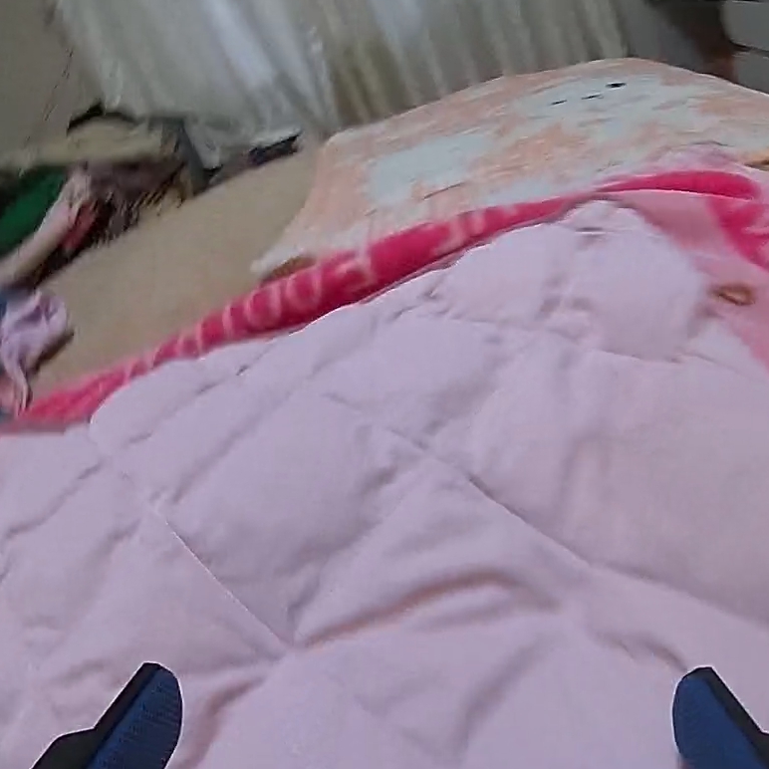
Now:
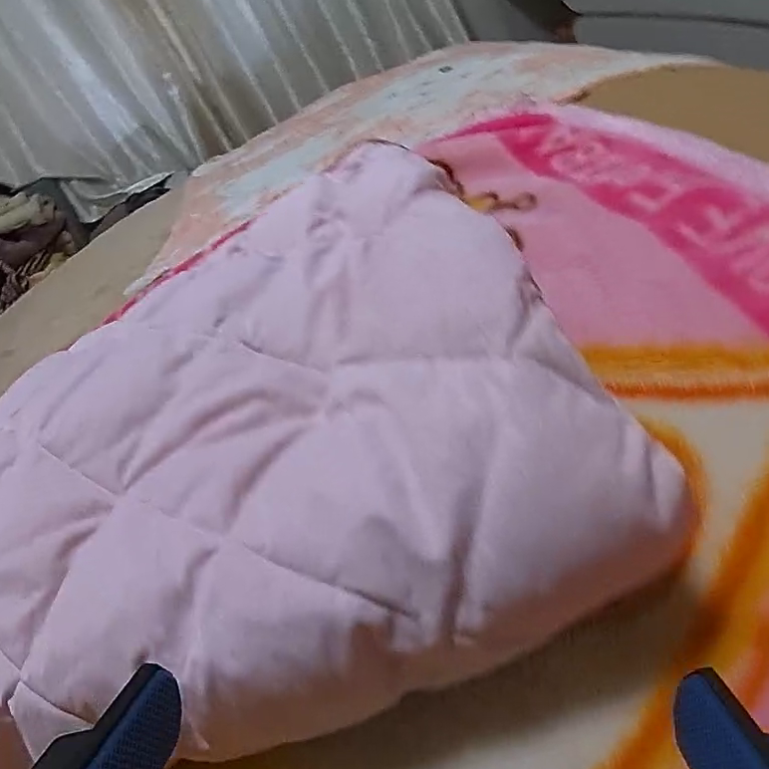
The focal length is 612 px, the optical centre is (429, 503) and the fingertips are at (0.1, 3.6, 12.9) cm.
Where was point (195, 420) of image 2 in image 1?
[414, 590]
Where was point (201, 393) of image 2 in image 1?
[420, 550]
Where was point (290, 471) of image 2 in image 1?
[536, 695]
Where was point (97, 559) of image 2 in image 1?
[259, 722]
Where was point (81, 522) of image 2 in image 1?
[237, 670]
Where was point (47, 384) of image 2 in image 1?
[180, 419]
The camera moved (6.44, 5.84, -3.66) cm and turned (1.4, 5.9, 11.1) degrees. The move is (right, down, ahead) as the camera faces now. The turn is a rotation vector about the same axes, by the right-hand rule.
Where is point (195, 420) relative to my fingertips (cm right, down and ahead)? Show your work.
Match in image 1: (414, 590)
Lens distortion: small
Corrected for the turn = (414, 590) rotated by (-1.4, -5.9, -11.1) degrees = (370, 613)
Parallax in y = 613 - 420 = 193 px
Pixels from centre = 613 - 503 = 110 px
Depth = (focal length × move down - pixels from centre × move ahead) / parallax = (612 × 5.84 - 110 × (-3.66)) / 193 = (3574.08 - (-402.6)) / 193 = 3976.68 / 193 = 20.6 cm
Right of the camera ≈ -8.3 cm
Down from the camera ≈ -3.0 cm
From the fingertips = (right, down, depth) - fingertips = (-8.3, -3.0, 20.6) - (0.1, 3.6, 12.9) = (-8.4, -6.6, 7.7) cm
Between the fingers? no
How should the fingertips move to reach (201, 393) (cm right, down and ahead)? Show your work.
Match in image 1: (420, 550)
Lens distortion: significant, but it mostly cancels in the depth
Corrected for the turn = (420, 550) rotated by (-1.4, -5.9, -11.1) degrees = (368, 572)
Parallax in y = 572 - 393 = 179 px
Pixels from centre = 572 - 503 = 69 px
Depth = (focal length × move down - pixels from centre × move ahead) / parallax = (612 × 5.84 - 69 × (-3.66)) / 179 = (3574.08 - (-252.54)) / 179 = 3826.62 / 179 = 21.4 cm
Right of the camera ≈ -8.4 cm
Down from the camera ≈ -4.1 cm
From the fingertips = (right, down, depth) - fingertips = (-8.4, -4.1, 21.4) - (0.1, 3.6, 12.9) = (-8.5, -7.7, 8.5) cm
Between the fingers? no
